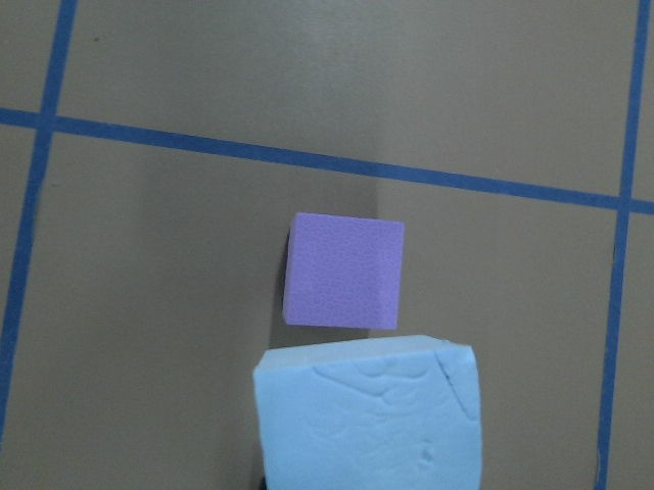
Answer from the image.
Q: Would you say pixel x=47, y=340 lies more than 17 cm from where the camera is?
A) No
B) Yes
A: B
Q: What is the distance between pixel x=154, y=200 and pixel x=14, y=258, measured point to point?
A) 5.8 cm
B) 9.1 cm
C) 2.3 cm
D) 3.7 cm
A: B
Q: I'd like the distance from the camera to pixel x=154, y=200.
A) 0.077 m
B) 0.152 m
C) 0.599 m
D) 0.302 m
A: D
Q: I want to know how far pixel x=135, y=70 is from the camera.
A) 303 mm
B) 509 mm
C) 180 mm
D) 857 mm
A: A
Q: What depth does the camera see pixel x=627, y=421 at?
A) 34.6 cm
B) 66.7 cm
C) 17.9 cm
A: A
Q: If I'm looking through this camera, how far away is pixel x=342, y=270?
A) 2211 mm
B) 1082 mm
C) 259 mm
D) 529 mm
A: C
